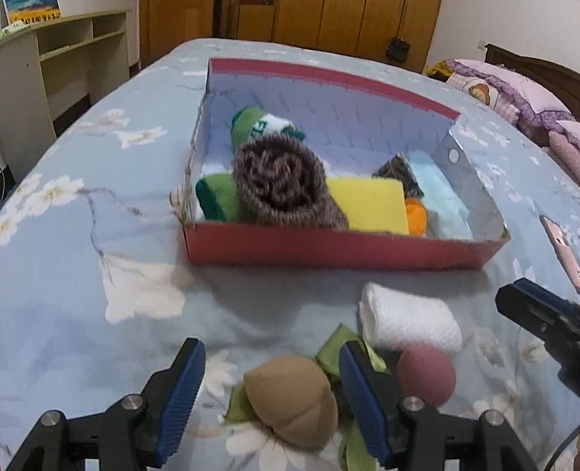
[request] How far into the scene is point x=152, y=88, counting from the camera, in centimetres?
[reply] 44.6
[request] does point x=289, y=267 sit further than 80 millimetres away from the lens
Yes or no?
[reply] Yes
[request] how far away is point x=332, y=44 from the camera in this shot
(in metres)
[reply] 2.394
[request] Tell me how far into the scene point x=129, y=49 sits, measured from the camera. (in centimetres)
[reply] 228.5
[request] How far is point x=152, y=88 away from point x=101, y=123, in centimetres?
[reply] 17.3
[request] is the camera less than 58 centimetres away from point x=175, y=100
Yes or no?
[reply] Yes
